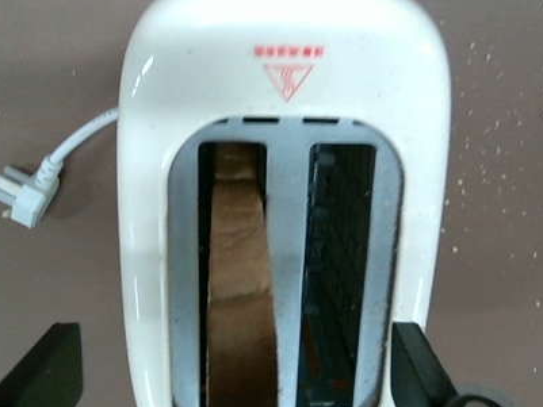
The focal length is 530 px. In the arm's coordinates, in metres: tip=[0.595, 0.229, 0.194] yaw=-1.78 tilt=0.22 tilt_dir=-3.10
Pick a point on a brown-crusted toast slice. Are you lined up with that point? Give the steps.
Brown-crusted toast slice: pixel (240, 307)
Where the gripper would land: (238, 333)
Gap right in the image ≈ 0.000 m
Gap up in the image ≈ 0.017 m
Image right, in the arm's axes = (cos(yaw), sin(yaw)) = (cos(-1.78), sin(-1.78)) = (-0.208, -0.978)
Image up, in the arm's axes = (-sin(yaw), cos(yaw)) = (0.978, -0.208)
Move = gap right × image right + gap up × image up = 0.000 × (-0.208, -0.978) + 0.017 × (0.978, -0.208) = (0.017, -0.004) m
Goal = tip + move = (0.595, 0.229) + (0.017, -0.004) = (0.612, 0.225) m
Distance to move = √(0.017² + (-0.004)²) = 0.017 m
Lined up (within 0.02 m)? 0.017 < 0.02, so yes
